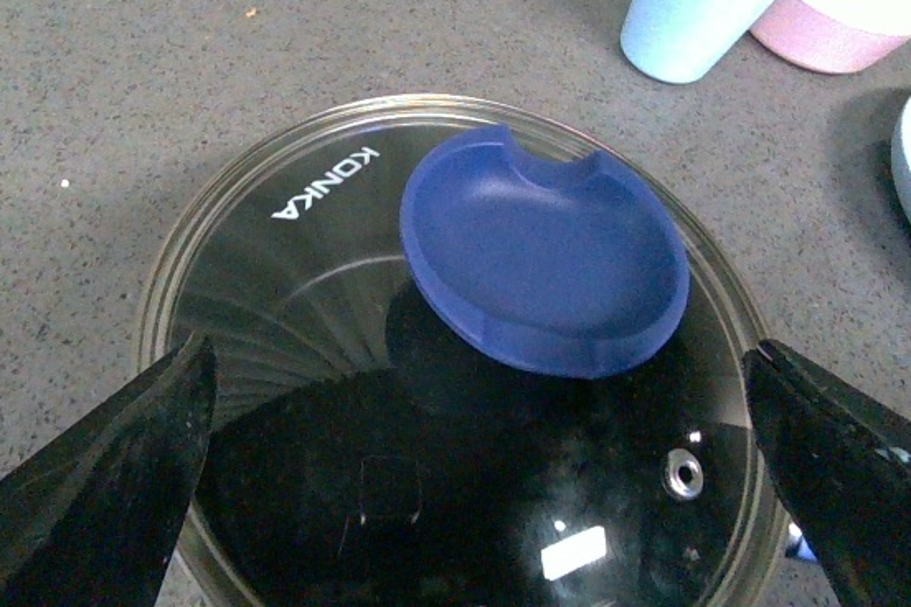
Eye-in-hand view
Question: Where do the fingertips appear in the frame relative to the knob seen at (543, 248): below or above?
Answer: In the frame, the fingertips are below the knob seen at (543, 248).

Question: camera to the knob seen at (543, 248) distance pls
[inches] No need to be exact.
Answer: About 5 in.

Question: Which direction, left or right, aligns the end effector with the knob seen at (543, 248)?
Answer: Right, no doubt.

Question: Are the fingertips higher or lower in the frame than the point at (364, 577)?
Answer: The fingertips are higher in the frame.

